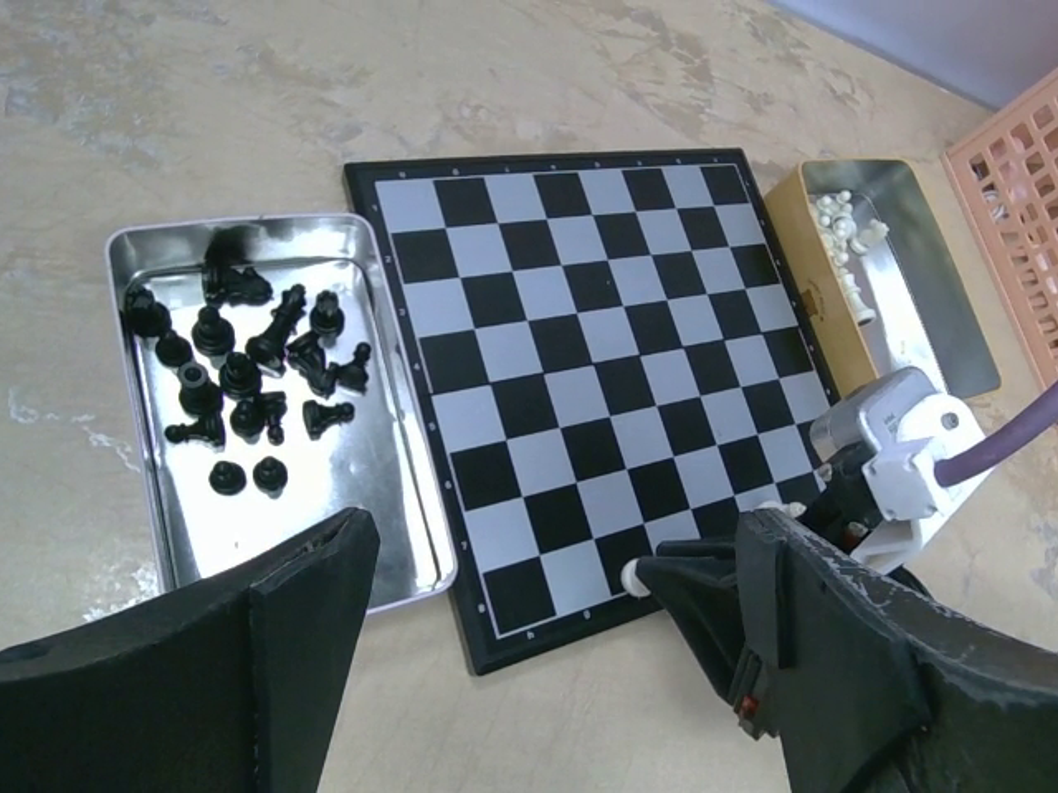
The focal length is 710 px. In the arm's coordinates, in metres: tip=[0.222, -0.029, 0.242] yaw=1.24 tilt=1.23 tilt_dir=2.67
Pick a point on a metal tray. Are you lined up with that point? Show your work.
Metal tray: at (366, 470)
Going straight down, the gripper lands at: (408, 611)
Offset right in the image ≈ -0.028 m
Offset up in the image ≈ 0.069 m
Image right, in the arm's axes = (cos(yaw), sin(yaw)) = (cos(1.24), sin(1.24)) = (0.325, 0.946)
Image up, in the arm's axes = (-sin(yaw), cos(yaw)) = (-0.946, 0.325)
Move = offset right * image right + offset up * image up = -0.028 * (0.325, 0.946) + 0.069 * (-0.946, 0.325) = (-0.074, -0.004) m
Goal = tip + move = (0.222, -0.029) + (-0.074, -0.004) = (0.148, -0.033) m
Length of the move = sqrt((-0.074)^2 + (-0.004)^2) = 0.074 m
Lined up (within 0.02 m)? 0.074 >= 0.02, so no
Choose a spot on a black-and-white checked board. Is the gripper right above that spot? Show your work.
Black-and-white checked board: at (624, 379)
Going straight down, the gripper lands at: (408, 611)
Offset right in the image ≈ 0.108 m
Offset up in the image ≈ 0.134 m
Image right, in the arm's axes = (cos(yaw), sin(yaw)) = (cos(1.24), sin(1.24)) = (0.325, 0.946)
Image up, in the arm's axes = (-sin(yaw), cos(yaw)) = (-0.946, 0.325)
Move = offset right * image right + offset up * image up = 0.108 * (0.325, 0.946) + 0.134 * (-0.946, 0.325) = (-0.092, 0.146) m
Goal = tip + move = (0.222, -0.029) + (-0.092, 0.146) = (0.130, 0.117) m
Length of the move = sqrt((-0.092)^2 + 0.146^2) = 0.173 m
Lined up (within 0.02 m)? 0.173 >= 0.02, so no
